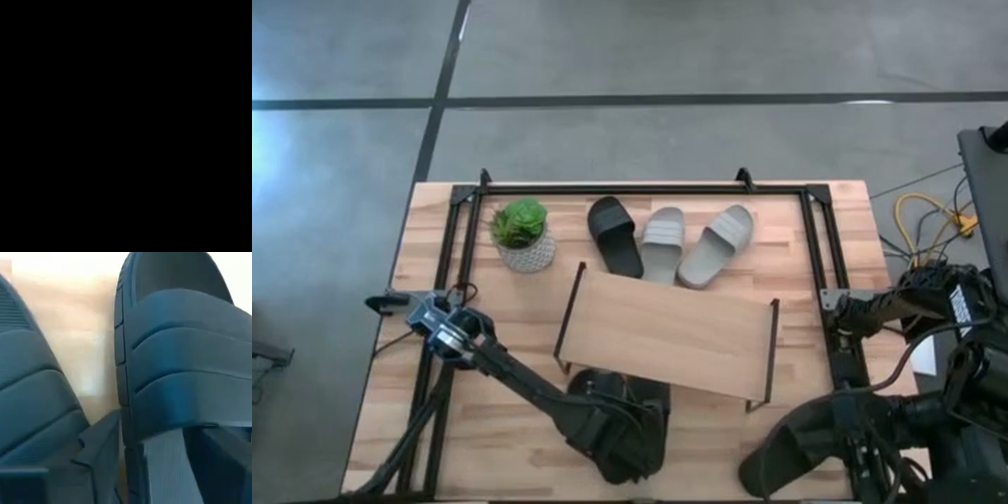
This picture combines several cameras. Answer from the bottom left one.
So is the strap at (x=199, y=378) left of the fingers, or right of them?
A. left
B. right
B. right

